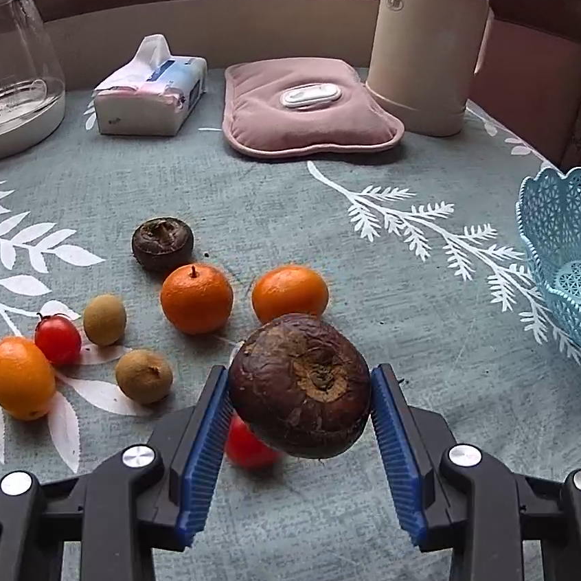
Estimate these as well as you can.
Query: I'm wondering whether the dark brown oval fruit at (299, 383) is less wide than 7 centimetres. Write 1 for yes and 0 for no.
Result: 1
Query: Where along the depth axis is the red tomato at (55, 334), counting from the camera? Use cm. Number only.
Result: 19.8
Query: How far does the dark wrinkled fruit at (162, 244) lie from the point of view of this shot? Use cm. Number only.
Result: 25.6
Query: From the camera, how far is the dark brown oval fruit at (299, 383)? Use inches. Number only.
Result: 4.2
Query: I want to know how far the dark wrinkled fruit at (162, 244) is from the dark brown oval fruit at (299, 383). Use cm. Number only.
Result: 17.8
